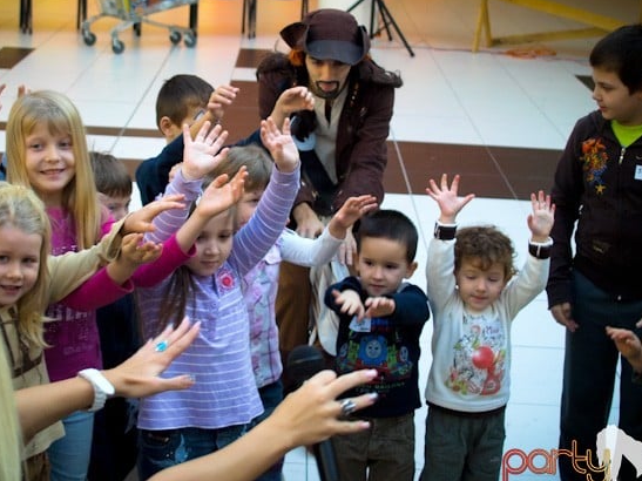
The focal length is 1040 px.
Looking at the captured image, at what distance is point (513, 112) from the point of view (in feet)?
26.8

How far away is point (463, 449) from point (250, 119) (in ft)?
16.3

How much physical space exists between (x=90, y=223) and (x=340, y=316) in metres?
0.70

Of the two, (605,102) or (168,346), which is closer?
(168,346)

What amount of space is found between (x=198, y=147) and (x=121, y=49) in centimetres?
718

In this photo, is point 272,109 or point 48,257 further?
point 272,109

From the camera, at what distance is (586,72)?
9577 mm

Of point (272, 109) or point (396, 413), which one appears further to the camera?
point (272, 109)

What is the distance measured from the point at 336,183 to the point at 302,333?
52cm

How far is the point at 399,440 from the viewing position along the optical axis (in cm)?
278

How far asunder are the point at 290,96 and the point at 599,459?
4.75 feet

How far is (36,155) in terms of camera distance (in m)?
2.75

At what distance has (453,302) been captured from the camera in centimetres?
286

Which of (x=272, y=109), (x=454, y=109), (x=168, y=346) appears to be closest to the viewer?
(x=168, y=346)

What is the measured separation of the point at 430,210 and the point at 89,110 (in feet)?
9.55

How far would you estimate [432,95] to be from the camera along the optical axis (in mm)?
8532

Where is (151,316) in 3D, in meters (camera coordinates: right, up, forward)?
(-0.43, -0.19, 2.63)

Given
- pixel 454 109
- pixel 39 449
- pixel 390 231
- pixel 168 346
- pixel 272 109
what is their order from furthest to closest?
pixel 454 109
pixel 272 109
pixel 390 231
pixel 39 449
pixel 168 346

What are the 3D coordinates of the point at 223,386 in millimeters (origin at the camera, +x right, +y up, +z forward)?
(-243, -364, 2596)

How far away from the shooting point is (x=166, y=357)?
6.00ft

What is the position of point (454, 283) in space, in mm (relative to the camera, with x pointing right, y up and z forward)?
(367, -117, 2879)

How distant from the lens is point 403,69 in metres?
9.42

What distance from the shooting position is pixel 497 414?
285 centimetres
